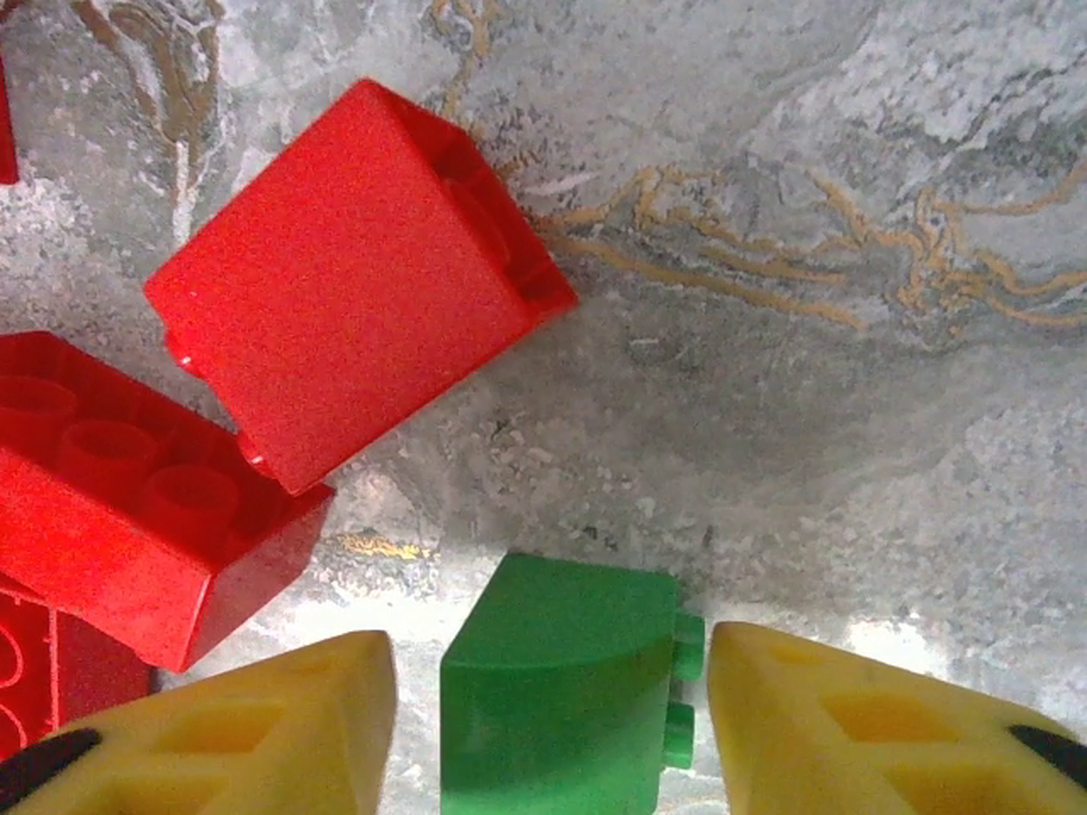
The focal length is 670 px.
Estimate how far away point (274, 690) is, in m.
0.07
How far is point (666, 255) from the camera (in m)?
0.10
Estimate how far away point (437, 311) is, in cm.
7.2
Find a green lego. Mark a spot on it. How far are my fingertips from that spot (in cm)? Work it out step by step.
Where the fingertips would meet: at (553, 659), depth ≈ 9.3 cm
Green lego: at (564, 661), depth ≈ 8.4 cm
Ahead = object depth - fingertip depth = 8.4 - 9.3 = -0.9 cm
Right of the fingertips ≈ 0.1 cm
Down from the fingertips ≈ -0.3 cm
Straight-line distance = √(ahead² + right² + down²) = √((-0.9)² + 0.1² + (-0.3)²) = 1.0 cm
